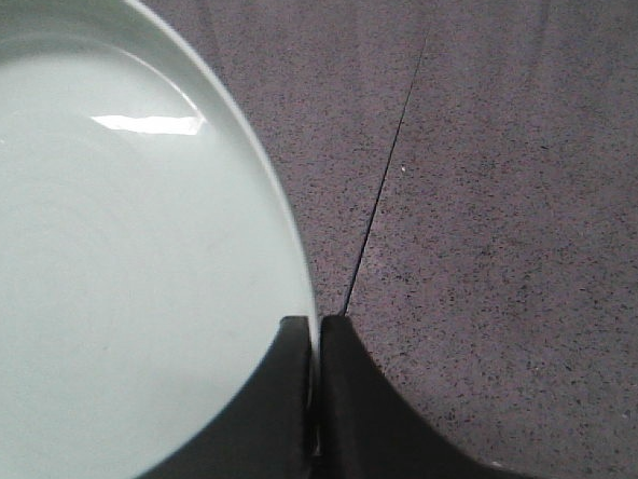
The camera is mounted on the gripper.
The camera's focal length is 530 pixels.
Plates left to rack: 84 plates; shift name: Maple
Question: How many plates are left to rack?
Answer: 84 plates

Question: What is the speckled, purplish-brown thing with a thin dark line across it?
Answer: A flat stone-like surface

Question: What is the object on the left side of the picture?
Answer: It is a white plate.

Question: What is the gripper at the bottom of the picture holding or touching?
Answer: The dark gripper is holding the rim of a white plate.

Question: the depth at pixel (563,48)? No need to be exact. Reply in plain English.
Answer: From the lens, pixel (563,48) is about 0.56 m away.

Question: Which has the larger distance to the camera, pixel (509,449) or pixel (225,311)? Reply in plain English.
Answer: Checking pixel (509,449) against pixel (225,311), the farther from the camera turns out to be pixel (509,449).

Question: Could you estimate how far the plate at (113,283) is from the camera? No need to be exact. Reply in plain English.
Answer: The picture puts the plate at (113,283) at a depth of 0.14 m.

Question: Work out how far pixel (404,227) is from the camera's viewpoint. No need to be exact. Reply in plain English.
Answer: In camera coordinates, pixel (404,227) has a depth of 0.39 m.

